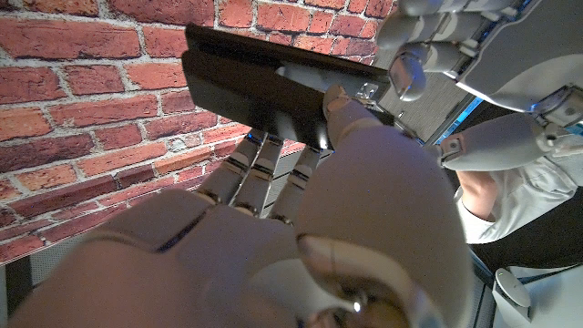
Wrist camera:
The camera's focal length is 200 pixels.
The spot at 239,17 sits 486 millimeters from the camera.
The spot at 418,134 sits 1831 millimeters from the camera.
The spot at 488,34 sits 135 millimeters from the camera.
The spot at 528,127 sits 135 millimeters from the camera.
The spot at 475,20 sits 130 millimeters from the camera.
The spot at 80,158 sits 475 millimeters from the camera.
